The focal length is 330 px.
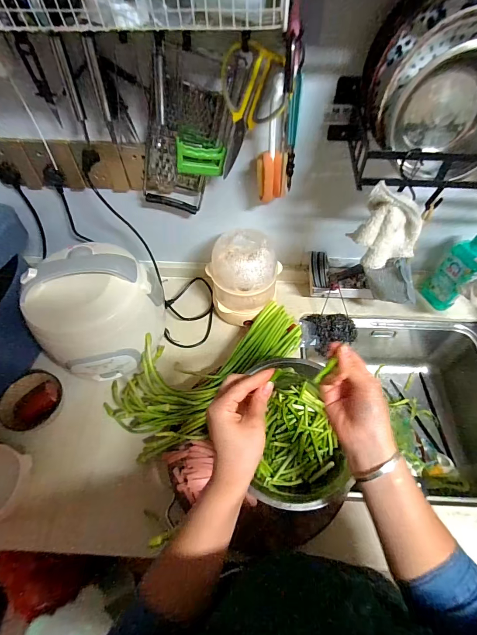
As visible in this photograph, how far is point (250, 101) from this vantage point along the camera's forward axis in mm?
463

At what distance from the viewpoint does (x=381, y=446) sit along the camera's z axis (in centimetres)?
34.5

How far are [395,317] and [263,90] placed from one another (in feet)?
1.83

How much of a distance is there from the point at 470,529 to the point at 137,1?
82.7cm

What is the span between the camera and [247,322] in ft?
2.38

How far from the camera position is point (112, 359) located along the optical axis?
0.60 metres

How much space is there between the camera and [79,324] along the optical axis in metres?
0.58

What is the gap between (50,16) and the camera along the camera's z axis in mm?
323

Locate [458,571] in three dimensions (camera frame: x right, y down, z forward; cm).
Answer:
(21.7, 25.0, 31.3)

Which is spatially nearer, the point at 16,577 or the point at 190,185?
the point at 190,185

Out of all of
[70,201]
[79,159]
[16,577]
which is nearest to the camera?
[79,159]

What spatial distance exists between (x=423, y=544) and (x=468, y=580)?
0.159 feet

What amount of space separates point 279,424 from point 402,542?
0.27 metres

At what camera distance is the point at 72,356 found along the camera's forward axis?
1.921 ft

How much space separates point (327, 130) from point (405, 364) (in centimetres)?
64.1

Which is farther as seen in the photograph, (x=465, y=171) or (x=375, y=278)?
(x=375, y=278)

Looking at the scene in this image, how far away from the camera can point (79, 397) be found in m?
0.69

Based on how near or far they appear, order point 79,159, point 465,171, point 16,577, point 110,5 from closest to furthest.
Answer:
1. point 110,5
2. point 465,171
3. point 79,159
4. point 16,577

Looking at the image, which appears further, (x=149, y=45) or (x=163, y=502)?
(x=163, y=502)

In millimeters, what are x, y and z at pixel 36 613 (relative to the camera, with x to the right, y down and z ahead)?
(-626, 922, 1042)

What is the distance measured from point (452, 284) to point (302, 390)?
415 mm

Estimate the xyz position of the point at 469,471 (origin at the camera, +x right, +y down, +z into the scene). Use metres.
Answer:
(0.513, 0.342, 0.706)

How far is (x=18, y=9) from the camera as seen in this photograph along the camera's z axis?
32.0 cm
